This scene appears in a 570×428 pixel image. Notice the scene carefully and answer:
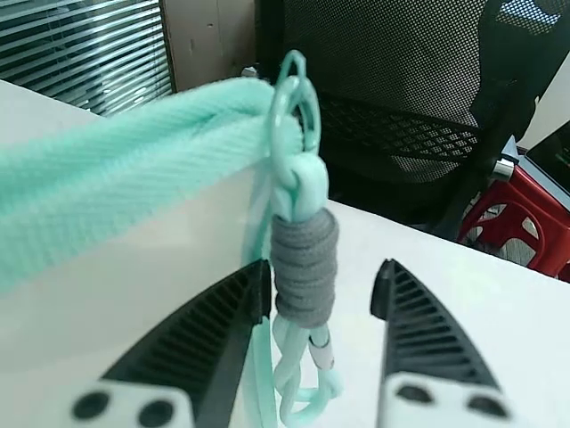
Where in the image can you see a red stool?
(525, 214)

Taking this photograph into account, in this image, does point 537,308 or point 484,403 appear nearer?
point 484,403

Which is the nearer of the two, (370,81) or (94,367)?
(94,367)

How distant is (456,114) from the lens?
2.105ft

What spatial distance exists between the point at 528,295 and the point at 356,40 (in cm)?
42.9

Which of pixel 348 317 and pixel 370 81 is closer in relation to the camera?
pixel 348 317

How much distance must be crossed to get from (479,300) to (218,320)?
294 millimetres

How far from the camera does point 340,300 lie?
12.28 inches

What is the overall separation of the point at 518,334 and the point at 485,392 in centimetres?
28.5

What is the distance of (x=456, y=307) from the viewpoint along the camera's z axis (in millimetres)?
327

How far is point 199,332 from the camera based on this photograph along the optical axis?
9.8 cm

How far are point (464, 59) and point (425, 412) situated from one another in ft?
2.009

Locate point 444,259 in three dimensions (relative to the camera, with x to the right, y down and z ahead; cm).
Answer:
(13.8, 4.1, 36.5)

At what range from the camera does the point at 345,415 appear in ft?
0.815

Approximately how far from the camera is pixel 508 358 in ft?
0.982

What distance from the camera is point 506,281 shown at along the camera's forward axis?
0.358 meters

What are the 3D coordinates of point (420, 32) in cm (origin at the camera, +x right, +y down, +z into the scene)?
(18.0, -25.6, 56.8)

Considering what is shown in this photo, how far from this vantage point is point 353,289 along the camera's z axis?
12.68 inches
